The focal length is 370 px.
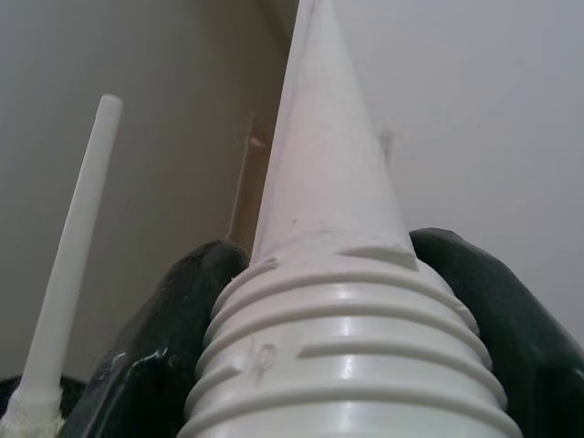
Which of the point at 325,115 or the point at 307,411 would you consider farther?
the point at 325,115

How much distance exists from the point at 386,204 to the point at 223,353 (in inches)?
1.72

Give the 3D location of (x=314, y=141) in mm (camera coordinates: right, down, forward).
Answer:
(5, -17, 87)

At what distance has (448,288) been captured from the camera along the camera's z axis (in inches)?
2.61

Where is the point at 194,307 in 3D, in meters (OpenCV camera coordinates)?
(-0.018, 0.017, 0.067)

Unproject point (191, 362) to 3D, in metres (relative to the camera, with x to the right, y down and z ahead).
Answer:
(-0.017, 0.025, 0.062)

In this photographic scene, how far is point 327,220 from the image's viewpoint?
0.227 ft

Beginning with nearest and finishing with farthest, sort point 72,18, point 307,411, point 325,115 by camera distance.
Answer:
point 307,411 → point 325,115 → point 72,18

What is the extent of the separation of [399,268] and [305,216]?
2.1 cm

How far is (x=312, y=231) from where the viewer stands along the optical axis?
6.9 centimetres

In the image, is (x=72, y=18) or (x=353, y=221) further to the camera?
(x=72, y=18)

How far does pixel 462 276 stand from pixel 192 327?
0.05 m

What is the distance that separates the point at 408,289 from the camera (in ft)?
0.20

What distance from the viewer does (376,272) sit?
0.06m

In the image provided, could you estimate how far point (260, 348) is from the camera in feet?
0.18

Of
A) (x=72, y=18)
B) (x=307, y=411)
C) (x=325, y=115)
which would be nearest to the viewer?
(x=307, y=411)

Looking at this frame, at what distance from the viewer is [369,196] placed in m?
0.08

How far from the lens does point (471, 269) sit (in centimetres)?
7.1

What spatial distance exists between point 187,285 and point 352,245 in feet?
0.10

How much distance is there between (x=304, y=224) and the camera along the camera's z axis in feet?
0.23

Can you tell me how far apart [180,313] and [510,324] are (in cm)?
5.6
